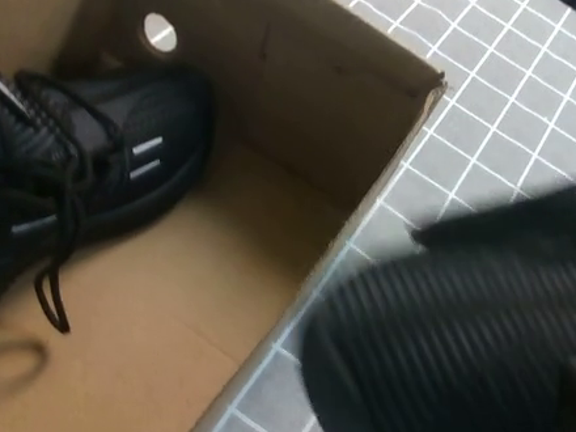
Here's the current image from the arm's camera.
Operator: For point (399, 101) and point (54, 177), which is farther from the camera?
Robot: point (399, 101)
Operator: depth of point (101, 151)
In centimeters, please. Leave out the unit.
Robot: 41
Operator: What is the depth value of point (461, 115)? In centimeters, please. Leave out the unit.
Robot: 63
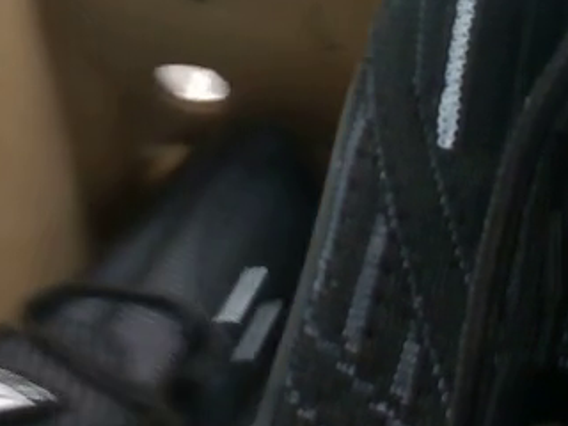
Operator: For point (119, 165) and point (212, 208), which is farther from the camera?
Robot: point (119, 165)
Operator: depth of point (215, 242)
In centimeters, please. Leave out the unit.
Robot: 38
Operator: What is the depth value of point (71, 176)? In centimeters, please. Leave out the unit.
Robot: 43
